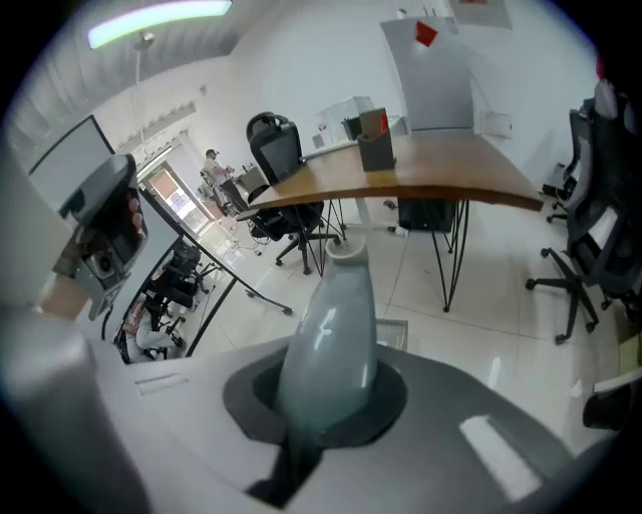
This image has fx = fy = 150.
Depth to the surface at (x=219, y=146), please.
It's 2611 millimeters away.
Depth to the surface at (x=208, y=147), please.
It's 2761 millimeters away.
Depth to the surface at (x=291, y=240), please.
It's 1717 millimeters away.
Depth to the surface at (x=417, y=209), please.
It's 997 millimeters away.
